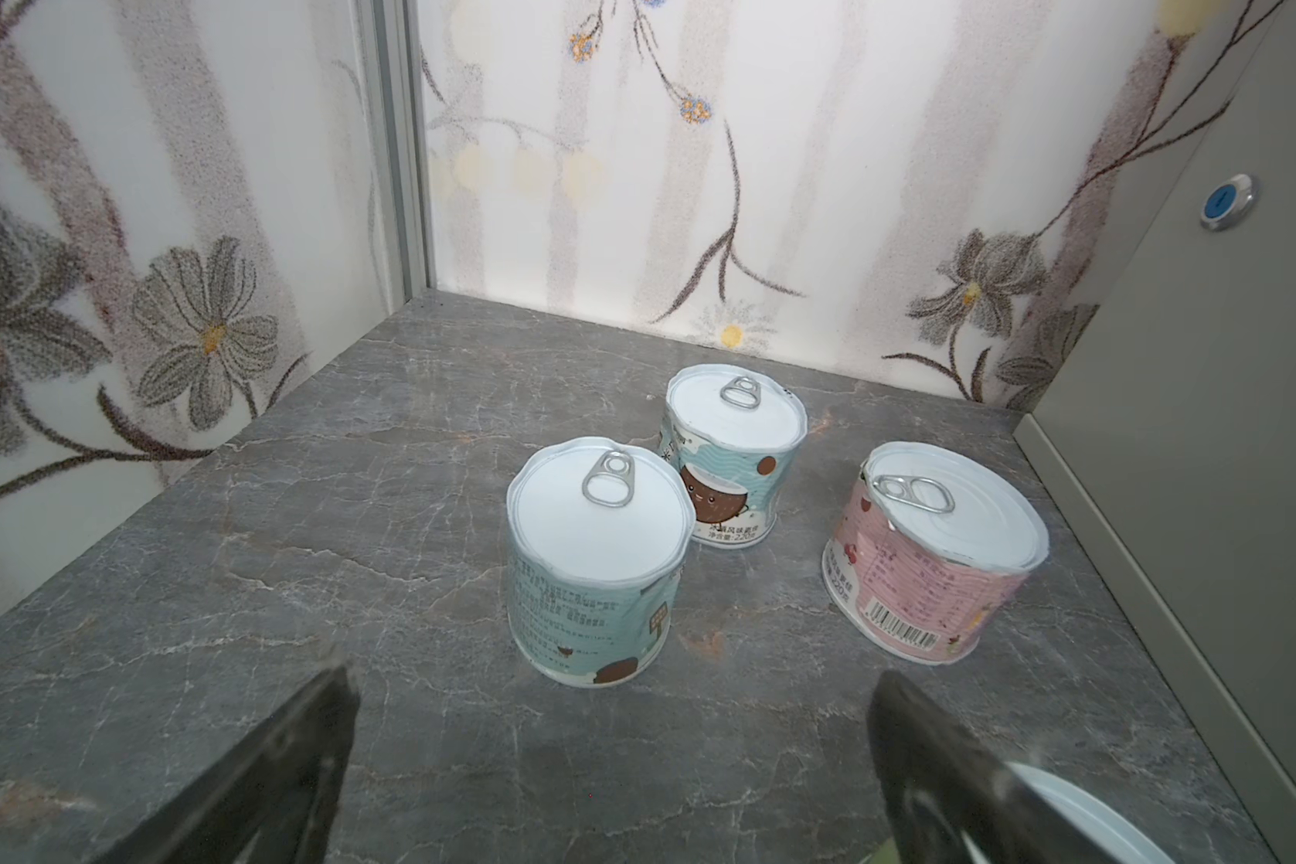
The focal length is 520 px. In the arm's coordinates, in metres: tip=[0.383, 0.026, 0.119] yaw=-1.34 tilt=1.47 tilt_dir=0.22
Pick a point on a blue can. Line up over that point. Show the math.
Blue can: at (591, 562)
Spot straight below the gripper: below the image
Gap right in the image ≈ 0.002 m
Gap up in the image ≈ 0.074 m
Image right, in the arm's axes = (cos(yaw), sin(yaw)) = (cos(-1.34), sin(-1.34)) = (0.229, -0.973)
Image up, in the arm's axes = (-sin(yaw), cos(yaw)) = (0.973, 0.229)
Move = gap right × image right + gap up × image up = 0.002 × (0.229, -0.973) + 0.074 × (0.973, 0.229) = (0.072, 0.015) m
Goal = tip + move = (0.383, 0.026) + (0.072, 0.015) = (0.455, 0.041) m
Distance to move = √(0.072² + 0.015²) = 0.074 m
Already lined up (within 0.02 m)? 0.074 ≥ 0.02, so no
